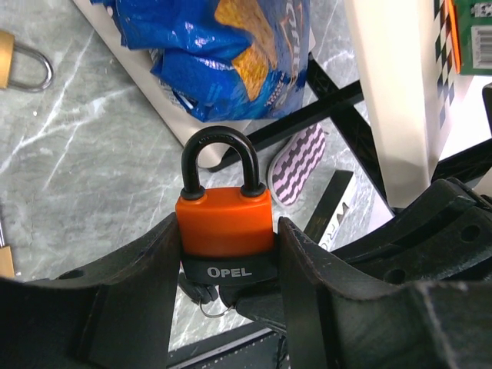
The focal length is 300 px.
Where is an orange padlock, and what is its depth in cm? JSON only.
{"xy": [226, 223], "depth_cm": 12.6}
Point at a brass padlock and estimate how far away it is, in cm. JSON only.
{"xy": [18, 46], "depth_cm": 20.8}
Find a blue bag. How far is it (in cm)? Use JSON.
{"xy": [231, 59], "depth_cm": 20.1}
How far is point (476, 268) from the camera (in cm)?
11.4
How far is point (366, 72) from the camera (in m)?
0.136
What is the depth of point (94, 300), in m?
0.056
